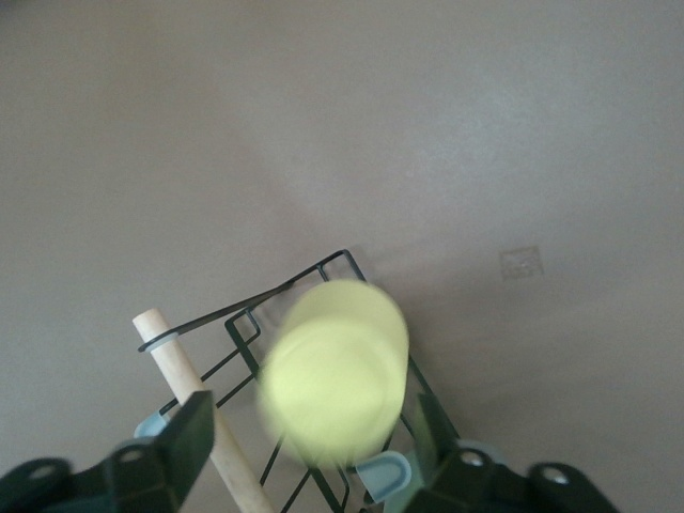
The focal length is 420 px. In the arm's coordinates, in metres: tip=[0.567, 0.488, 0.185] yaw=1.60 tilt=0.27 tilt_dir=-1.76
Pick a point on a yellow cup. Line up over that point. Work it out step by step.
Yellow cup: at (333, 371)
Going straight down, the gripper lands at: (331, 390)
Offset right in the picture ≈ 0.000 m
Offset up in the picture ≈ 0.008 m
Picture right, in the arm's axes = (cos(yaw), sin(yaw)) = (cos(1.60), sin(1.60)) = (-0.029, 1.000)
Picture up, in the arm's axes = (-sin(yaw), cos(yaw)) = (-1.000, -0.029)
Move = offset right × picture right + offset up × picture up = 0.000 × (-0.029, 1.000) + 0.008 × (-1.000, -0.029) = (-0.008, 0.000) m
Target = tip + move = (0.567, 0.488) + (-0.008, 0.000) = (0.559, 0.488) m
Length of the move = √((-0.008)² + 0.000²) = 0.008 m
Lined up to begin with (within 0.02 m)? 0.008 < 0.02, so yes
